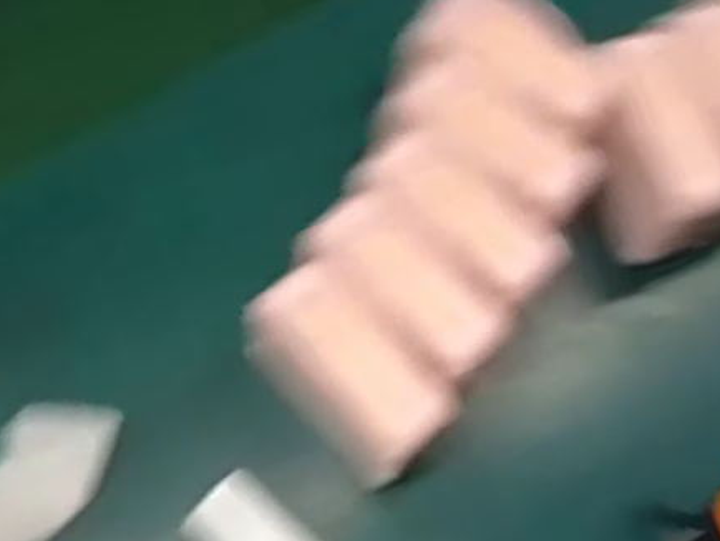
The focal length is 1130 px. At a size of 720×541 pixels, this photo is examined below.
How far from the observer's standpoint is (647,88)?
703 millimetres

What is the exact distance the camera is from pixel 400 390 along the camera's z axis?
64.0 cm

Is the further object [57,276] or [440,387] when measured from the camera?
[57,276]

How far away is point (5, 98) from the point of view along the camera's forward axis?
717 mm

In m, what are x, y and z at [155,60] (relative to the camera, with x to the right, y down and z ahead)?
(-0.134, -0.137, 0.737)

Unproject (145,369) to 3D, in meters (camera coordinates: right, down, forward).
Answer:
(-0.140, 0.064, 0.730)

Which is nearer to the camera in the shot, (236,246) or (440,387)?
(440,387)

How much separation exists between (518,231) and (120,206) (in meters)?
0.259

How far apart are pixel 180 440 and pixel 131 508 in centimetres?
5.3

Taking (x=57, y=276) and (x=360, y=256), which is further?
(x=57, y=276)

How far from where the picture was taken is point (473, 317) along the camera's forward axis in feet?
2.147

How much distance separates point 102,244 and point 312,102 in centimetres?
16.7

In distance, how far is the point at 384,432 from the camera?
0.642 m

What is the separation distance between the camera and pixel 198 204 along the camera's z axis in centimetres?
74.8

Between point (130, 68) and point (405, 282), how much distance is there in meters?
0.238

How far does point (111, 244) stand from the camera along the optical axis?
2.410 ft

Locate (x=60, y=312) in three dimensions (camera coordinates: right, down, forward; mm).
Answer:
(-194, 27, 722)

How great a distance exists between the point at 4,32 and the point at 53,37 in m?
0.031

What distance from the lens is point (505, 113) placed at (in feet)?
2.297

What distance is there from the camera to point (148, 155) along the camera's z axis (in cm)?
74.1

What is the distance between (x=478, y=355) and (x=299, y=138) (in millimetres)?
200
